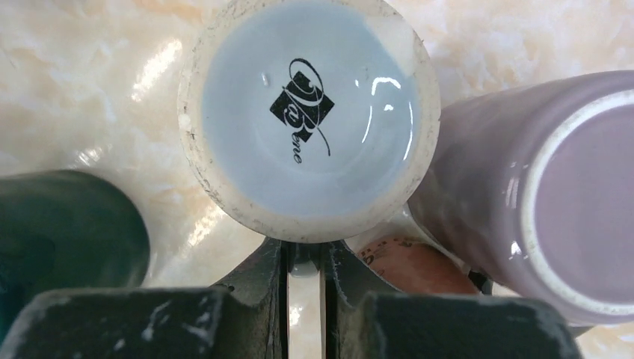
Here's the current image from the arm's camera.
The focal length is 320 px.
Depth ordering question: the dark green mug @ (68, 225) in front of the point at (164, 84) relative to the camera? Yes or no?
yes
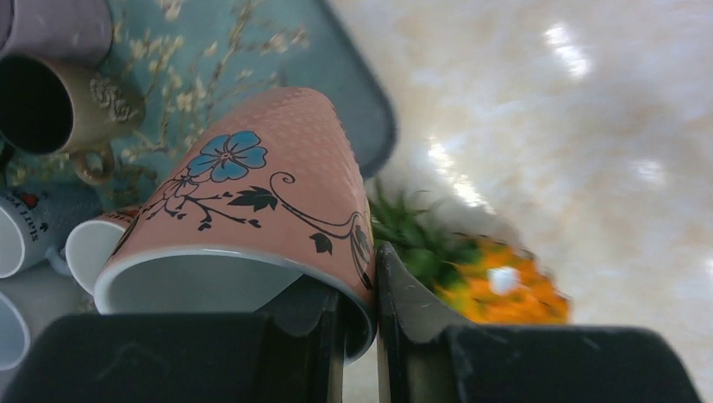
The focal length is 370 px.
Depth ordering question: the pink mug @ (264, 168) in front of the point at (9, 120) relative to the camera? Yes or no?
yes
